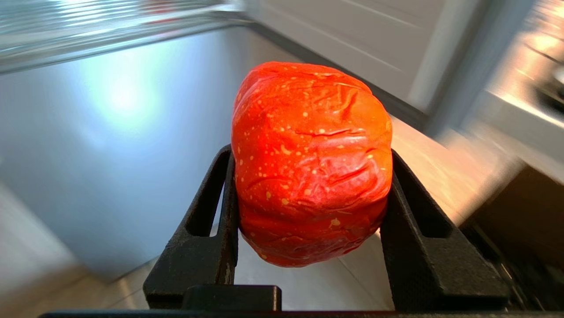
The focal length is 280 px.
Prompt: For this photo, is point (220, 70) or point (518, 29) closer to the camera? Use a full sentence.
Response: From the camera's viewpoint, the closer of point (220, 70) and point (518, 29) is point (518, 29).

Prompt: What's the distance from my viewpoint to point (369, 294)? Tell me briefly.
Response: Point (369, 294) has a depth from the camera of 40.2 in.

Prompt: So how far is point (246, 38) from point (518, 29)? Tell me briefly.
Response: The straight-line distance between point (246, 38) and point (518, 29) is 22.8 in.

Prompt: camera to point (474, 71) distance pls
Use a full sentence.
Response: In this image, the depth of point (474, 71) is roughly 11.6 in.

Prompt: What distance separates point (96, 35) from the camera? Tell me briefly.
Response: Measured from the camera, point (96, 35) is 21.2 in away.

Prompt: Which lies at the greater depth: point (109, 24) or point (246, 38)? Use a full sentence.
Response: In terms of distance to the camera, between point (109, 24) and point (246, 38) the larger belongs to point (246, 38).

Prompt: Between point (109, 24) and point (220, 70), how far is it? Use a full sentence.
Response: Measured point to point, point (220, 70) and point (109, 24) are 10.2 in apart.

